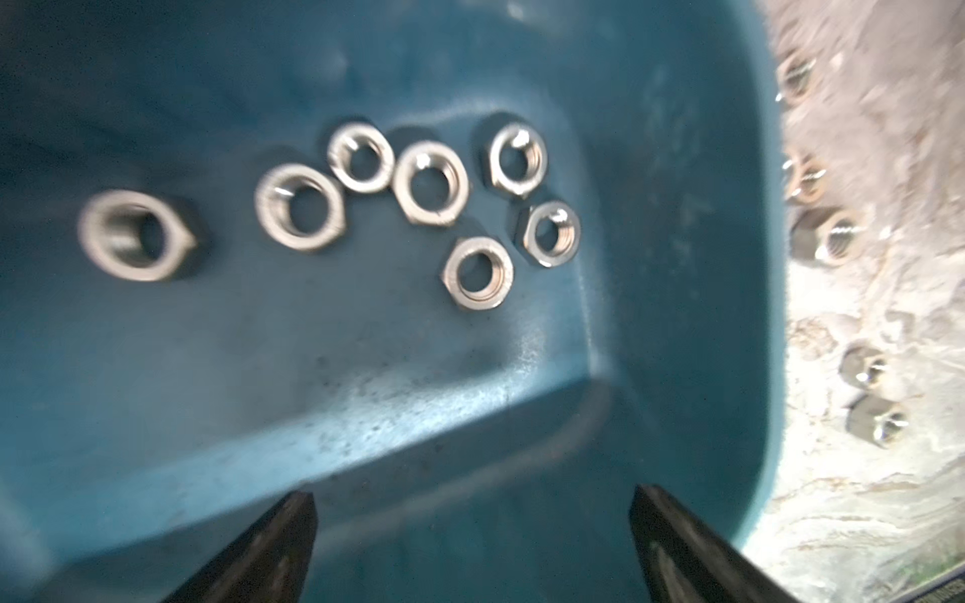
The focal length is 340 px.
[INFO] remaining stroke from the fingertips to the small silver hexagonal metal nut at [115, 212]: 3.3 cm
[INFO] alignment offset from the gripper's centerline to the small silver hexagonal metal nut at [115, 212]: left 10.0 cm and up 6.8 cm
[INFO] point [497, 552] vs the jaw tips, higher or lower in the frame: lower
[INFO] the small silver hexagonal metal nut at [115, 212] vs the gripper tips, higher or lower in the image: higher
